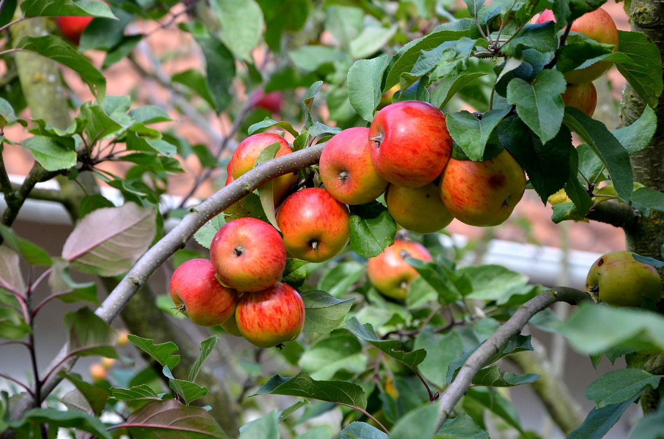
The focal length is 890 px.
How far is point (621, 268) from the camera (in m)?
0.81
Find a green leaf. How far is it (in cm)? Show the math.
Pixel: (316, 389)
Edges: (264, 384), (365, 396)
Size in pixels = sqrt((365 - 264)^2 + (396 - 384)^2) = 102 px
Actual size ≈ 8.6 cm
Depth = focal length * actual size / size in pixels = 890 * 8.6 / 102 = 75.0 cm
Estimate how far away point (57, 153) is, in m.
0.93
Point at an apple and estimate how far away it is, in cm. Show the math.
Pixel: (410, 143)
Edges: (407, 101), (412, 187)
Size in pixels = sqrt((412 - 407)^2 + (187 - 101)^2) = 86 px
Actual size ≈ 6.8 cm
Depth = focal length * actual size / size in pixels = 890 * 6.8 / 86 = 70.4 cm
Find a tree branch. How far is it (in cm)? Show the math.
Pixel: (178, 243)
Edges: (11, 413), (322, 145)
Size in pixels = sqrt((322 - 11)^2 + (413 - 145)^2) = 411 px
Actual size ≈ 31.6 cm
Depth = focal length * actual size / size in pixels = 890 * 31.6 / 411 = 68.4 cm
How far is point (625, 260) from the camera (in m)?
0.81
